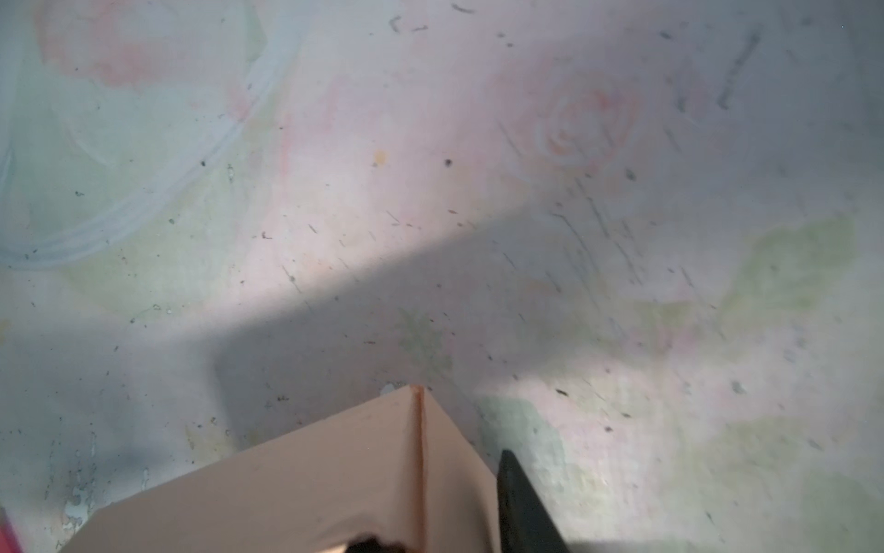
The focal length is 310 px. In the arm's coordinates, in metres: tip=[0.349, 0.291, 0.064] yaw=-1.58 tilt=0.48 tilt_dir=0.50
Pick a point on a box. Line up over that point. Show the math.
Box: at (382, 471)
Spot straight below the gripper: (476, 397)
Error right in the picture ≈ -0.016 m
Error up in the picture ≈ 0.003 m
Picture right, in the arm's axes = (cos(yaw), sin(yaw)) = (cos(-1.58), sin(-1.58)) = (-0.009, -1.000)
Picture up, in the arm's axes = (-sin(yaw), cos(yaw)) = (1.000, -0.009)
Move = error right * picture right + error up * picture up = -0.016 * (-0.009, -1.000) + 0.003 * (1.000, -0.009) = (0.003, 0.016) m
Goal = tip + move = (0.349, 0.291) + (0.003, 0.016) = (0.352, 0.307) m
Distance to move = sqrt(0.003^2 + 0.016^2) = 0.016 m
Lined up to begin with (within 0.02 m)? 0.016 < 0.02, so yes
